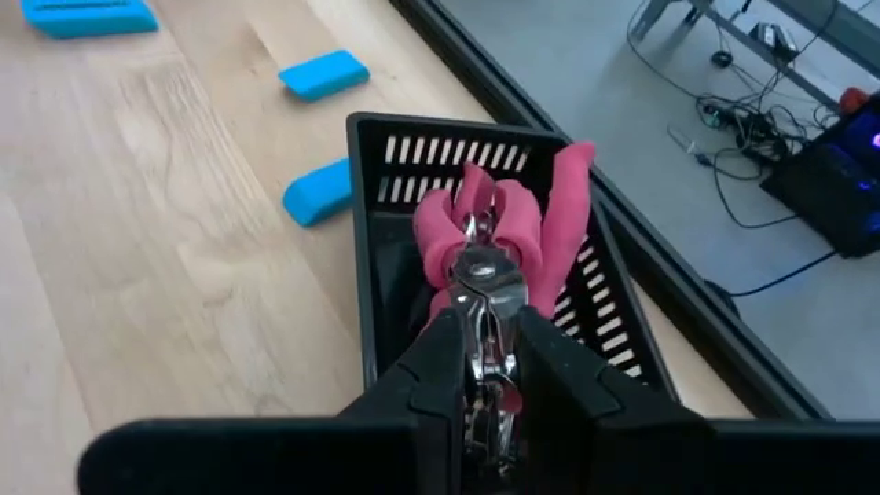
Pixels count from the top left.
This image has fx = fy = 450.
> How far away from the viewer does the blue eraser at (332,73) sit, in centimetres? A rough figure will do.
Maybe 27cm.
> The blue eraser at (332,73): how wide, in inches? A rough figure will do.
About 1in across.
